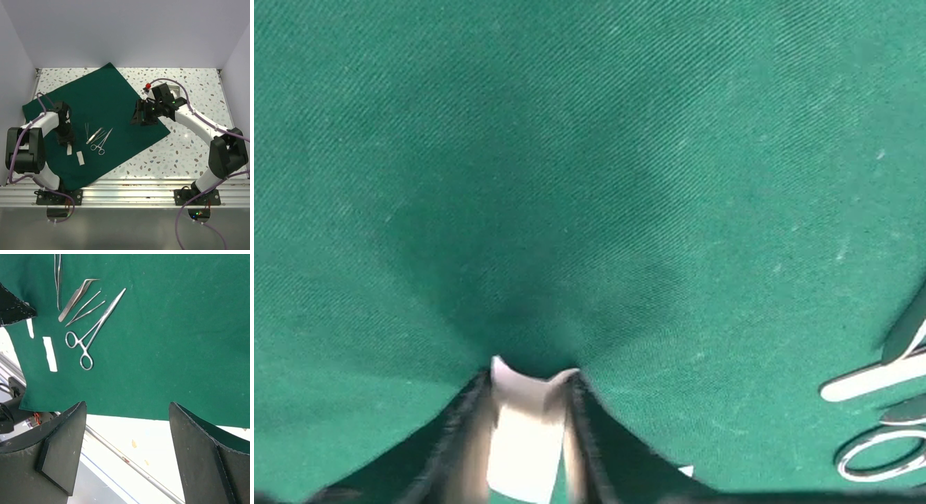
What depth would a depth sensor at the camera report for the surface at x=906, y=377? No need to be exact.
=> about 15 centimeters
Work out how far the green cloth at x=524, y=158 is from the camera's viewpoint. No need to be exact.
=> about 10 centimeters
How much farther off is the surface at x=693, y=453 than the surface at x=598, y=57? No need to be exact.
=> about 8 centimeters
